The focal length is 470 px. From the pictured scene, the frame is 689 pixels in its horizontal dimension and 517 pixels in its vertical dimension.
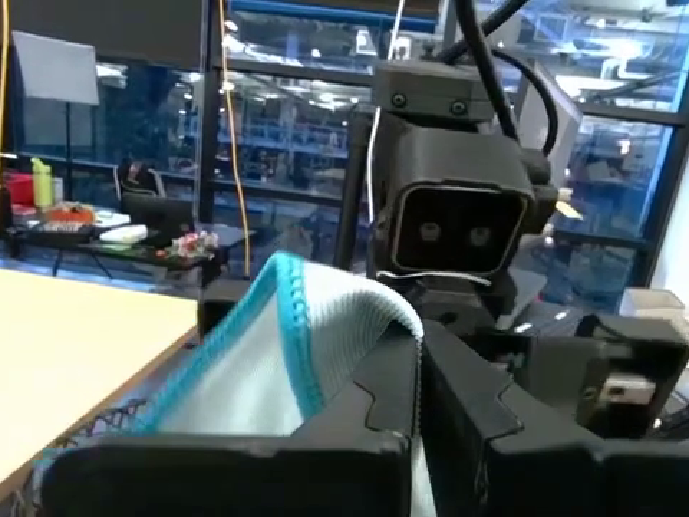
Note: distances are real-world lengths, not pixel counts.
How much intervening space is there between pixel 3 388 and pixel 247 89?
2992 millimetres

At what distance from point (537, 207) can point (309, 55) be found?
135.61 inches

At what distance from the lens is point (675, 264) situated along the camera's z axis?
3.013 metres

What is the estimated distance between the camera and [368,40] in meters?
3.243

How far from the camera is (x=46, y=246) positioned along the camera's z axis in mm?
1998

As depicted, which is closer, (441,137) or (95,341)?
(441,137)

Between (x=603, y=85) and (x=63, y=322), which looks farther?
(x=603, y=85)

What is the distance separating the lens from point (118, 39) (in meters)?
3.251

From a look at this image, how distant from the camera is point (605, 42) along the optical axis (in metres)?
3.026

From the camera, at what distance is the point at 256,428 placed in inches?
4.43

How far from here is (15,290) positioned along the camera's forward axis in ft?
3.751

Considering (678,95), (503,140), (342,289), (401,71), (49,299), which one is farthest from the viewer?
(678,95)

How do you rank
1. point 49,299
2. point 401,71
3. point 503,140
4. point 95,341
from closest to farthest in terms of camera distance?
point 503,140, point 401,71, point 95,341, point 49,299

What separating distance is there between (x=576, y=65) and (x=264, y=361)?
3637 millimetres

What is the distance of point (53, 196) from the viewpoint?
249.8cm

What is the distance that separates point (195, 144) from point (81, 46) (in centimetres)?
90.9

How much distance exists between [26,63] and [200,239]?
1.956 m

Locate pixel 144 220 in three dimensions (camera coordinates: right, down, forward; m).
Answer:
(-0.953, -0.180, 2.238)

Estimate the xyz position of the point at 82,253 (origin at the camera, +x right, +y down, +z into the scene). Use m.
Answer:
(-1.087, -0.020, 1.949)

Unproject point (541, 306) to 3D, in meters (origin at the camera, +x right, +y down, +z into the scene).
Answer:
(0.532, 0.130, 1.233)

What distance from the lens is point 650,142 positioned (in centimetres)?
310.8

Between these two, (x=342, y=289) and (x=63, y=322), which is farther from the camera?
(x=63, y=322)

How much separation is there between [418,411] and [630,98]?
369.8 cm
